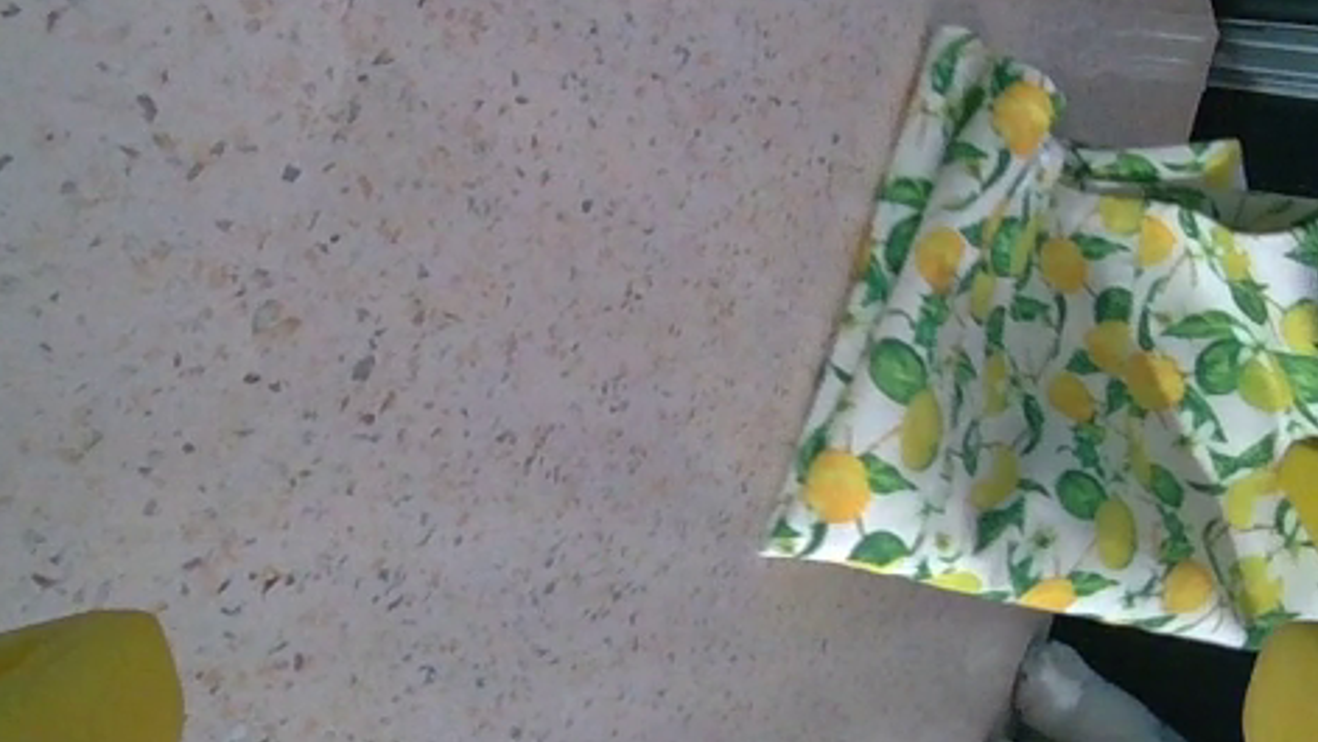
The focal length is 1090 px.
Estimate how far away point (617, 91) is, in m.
0.23
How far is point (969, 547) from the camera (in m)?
0.37
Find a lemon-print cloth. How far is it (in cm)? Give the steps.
Pixel: (1092, 345)
Opposite edges: (1049, 610), (1195, 148)
Size in the image = √((1195 − 1049)² + (610 − 148)²) = 485 px
Actual size ≈ 17.7 cm
Distance from the camera = focal length × actual size ÷ size in the image = 1090 × 17.7 ÷ 485 = 39.8 cm
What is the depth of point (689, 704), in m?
0.32
